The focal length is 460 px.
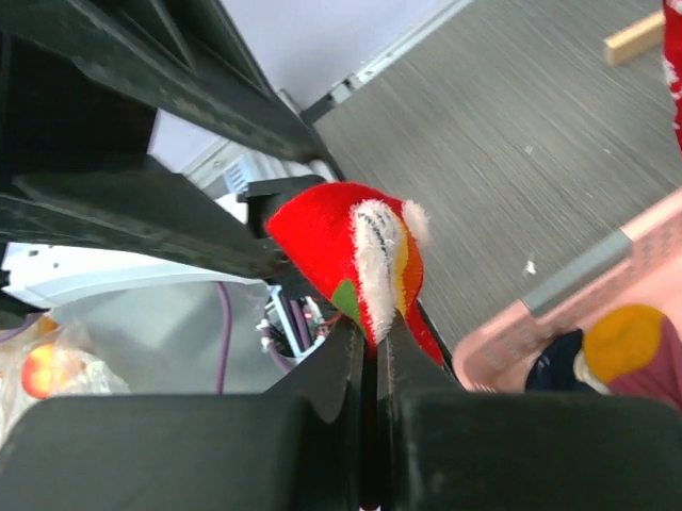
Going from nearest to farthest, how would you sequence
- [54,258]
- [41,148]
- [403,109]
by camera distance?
1. [41,148]
2. [54,258]
3. [403,109]

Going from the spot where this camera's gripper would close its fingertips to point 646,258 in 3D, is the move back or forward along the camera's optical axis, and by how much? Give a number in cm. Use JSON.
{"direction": "forward", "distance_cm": 16.2}

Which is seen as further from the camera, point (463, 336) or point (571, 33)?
point (571, 33)

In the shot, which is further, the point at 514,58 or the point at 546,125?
the point at 514,58

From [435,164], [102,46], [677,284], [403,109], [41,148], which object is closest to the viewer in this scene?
[102,46]

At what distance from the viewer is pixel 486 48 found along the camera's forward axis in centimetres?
50.1

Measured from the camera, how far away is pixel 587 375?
31.2 cm

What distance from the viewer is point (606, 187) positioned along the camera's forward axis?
38.1cm

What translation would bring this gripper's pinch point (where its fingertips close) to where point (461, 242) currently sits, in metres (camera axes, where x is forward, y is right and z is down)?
(0.282, 0.106, -0.033)

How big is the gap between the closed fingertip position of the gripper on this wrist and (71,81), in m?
0.12

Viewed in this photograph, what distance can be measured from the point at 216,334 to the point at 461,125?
36.1cm

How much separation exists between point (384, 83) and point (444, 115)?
104mm

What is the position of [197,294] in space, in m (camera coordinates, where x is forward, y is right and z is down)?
(0.586, -0.176, 0.048)

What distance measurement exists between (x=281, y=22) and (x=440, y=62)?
20.4 cm

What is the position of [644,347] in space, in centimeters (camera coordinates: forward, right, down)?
(30.2, 21.1, 6.4)

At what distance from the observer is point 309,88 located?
656 millimetres

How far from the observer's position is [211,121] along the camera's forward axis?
11.9 cm

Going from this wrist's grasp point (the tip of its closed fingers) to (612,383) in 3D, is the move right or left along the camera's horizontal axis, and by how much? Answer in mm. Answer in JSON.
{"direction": "right", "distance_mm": 180}

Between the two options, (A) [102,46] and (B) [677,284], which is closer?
(A) [102,46]

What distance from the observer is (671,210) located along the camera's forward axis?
0.28 meters

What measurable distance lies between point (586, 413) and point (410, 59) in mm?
581

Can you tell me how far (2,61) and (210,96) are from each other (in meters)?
0.07

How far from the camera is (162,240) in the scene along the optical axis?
5.53 inches

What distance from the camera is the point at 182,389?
0.54 m

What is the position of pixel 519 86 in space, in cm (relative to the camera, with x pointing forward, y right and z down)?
(46.2, 18.4, -17.4)

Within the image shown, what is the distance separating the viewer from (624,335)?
30.6 cm

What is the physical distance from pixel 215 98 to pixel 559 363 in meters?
0.30
